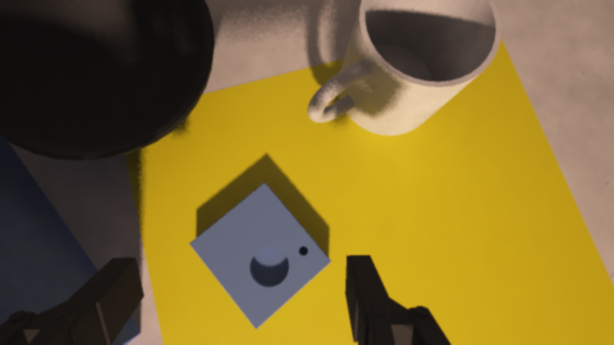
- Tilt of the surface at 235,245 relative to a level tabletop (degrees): 0
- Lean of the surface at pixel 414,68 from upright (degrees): 90
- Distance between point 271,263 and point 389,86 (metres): 0.135
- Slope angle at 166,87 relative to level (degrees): 2
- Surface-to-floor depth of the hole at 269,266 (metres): 0.008
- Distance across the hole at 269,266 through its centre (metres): 0.025
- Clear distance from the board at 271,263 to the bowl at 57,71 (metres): 0.062
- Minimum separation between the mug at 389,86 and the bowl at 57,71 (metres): 0.063
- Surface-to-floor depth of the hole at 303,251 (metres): 0.009
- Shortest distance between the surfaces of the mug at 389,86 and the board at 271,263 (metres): 0.053
